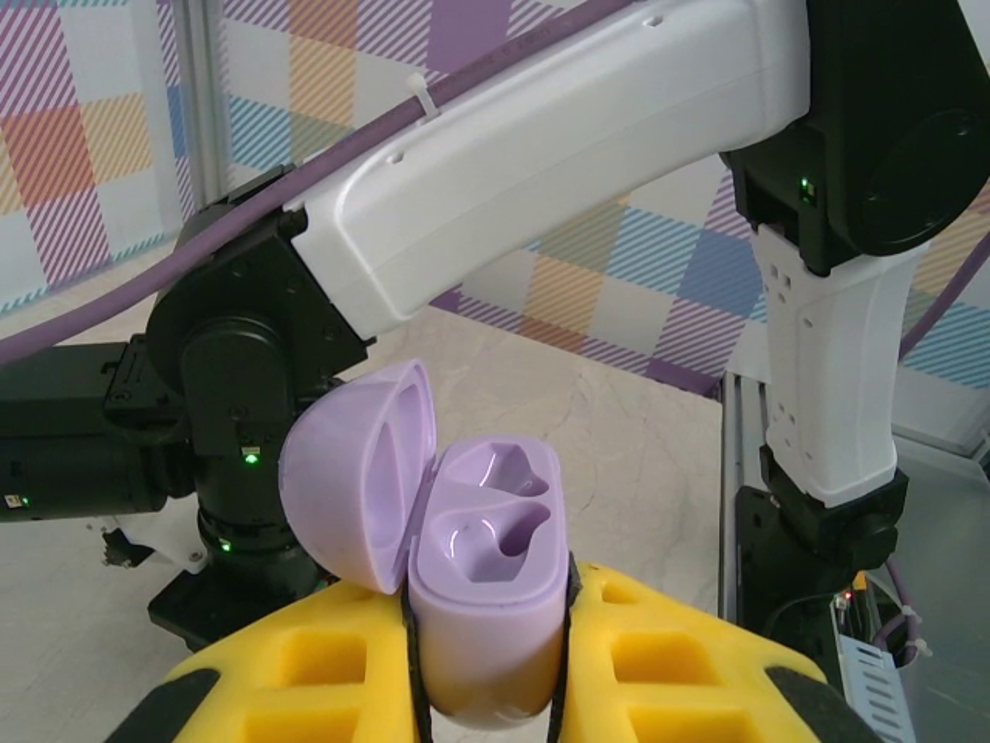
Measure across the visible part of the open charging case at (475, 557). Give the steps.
Real span ≈ 4.3 cm
Edge pixels: (337, 388), (559, 658)
Span in pixels = √((559 - 337)² + (658 - 388)²) = 350 px
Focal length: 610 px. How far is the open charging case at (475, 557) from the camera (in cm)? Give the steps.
Distance = focal length · real span / span in pixels = 610 · 4.3 / 350 = 7.5 cm
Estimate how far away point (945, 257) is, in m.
0.615
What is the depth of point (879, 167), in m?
0.213
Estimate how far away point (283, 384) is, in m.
0.206
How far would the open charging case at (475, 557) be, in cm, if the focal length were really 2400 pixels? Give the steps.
Distance = focal length · real span / span in pixels = 2400 · 4.3 / 350 = 29.5 cm
